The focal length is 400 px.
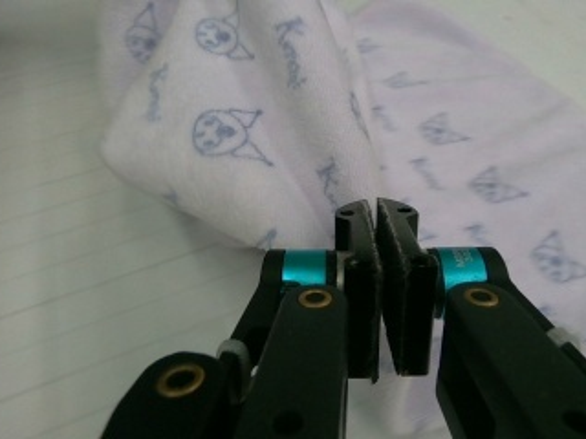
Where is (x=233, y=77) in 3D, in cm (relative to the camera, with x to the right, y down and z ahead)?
(-2.4, -5.9, 16.7)

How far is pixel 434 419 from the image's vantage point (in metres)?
0.149

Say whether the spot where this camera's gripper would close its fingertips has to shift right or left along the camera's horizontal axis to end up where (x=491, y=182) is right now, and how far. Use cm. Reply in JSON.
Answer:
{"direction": "right", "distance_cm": 9.3}

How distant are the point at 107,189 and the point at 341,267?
19.1cm

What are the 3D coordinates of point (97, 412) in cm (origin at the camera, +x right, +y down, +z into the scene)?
(-7.7, 7.7, 16.5)

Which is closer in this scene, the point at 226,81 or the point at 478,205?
the point at 226,81

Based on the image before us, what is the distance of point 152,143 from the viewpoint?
0.530ft

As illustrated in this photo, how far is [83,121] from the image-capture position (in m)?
0.272

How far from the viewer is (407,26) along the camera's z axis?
0.316 metres

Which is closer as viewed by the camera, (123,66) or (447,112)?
(123,66)

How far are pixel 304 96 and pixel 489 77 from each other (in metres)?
0.190

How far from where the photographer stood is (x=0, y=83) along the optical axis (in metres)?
0.302

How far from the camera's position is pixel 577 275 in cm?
18.1

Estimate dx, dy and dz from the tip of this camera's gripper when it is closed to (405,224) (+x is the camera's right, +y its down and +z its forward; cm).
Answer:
(0.8, -0.5, -1.6)

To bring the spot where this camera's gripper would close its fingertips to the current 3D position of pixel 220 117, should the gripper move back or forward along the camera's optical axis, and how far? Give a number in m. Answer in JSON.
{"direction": "forward", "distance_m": 0.049}

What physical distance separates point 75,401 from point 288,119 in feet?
0.466

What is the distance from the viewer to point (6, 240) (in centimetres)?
22.0

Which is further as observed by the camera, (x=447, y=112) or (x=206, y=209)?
(x=447, y=112)

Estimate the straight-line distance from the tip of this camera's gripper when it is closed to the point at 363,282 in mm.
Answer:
32

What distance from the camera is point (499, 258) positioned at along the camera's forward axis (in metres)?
0.080

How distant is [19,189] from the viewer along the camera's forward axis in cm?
24.0

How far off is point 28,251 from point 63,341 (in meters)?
0.058

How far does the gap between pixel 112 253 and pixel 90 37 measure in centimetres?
21.6

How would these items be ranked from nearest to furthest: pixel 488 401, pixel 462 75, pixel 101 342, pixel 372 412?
pixel 488 401, pixel 372 412, pixel 101 342, pixel 462 75

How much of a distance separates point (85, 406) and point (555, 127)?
0.294 metres

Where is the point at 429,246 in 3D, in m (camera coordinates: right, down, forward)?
(0.069, 0.013, 0.196)

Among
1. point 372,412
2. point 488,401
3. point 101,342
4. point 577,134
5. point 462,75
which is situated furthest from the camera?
point 462,75
